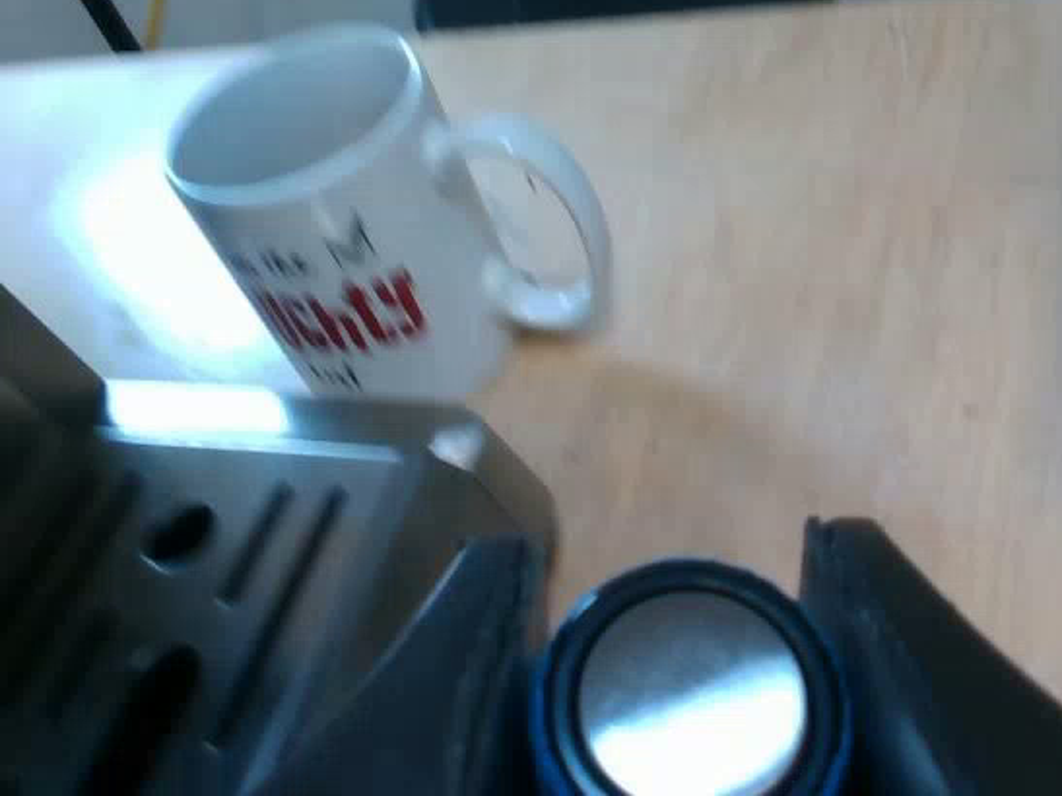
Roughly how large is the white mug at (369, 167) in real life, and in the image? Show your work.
Real size ≈ 12.4 cm
Edge pixels: (282, 40), (502, 362)
Size in the image = √((502 - 282)² + (362 - 40)²) = 390 px
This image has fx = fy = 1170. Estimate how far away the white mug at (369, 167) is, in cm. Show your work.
Distance = focal length · real size / size in the image = 1170 · 12.4 / 390 = 37.2 cm
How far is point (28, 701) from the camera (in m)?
0.273
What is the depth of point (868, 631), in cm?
9.5
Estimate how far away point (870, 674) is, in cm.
9.4
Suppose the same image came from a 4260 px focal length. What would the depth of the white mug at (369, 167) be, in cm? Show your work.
Distance = focal length · real size / size in the image = 4260 · 12.4 / 390 = 135.4 cm
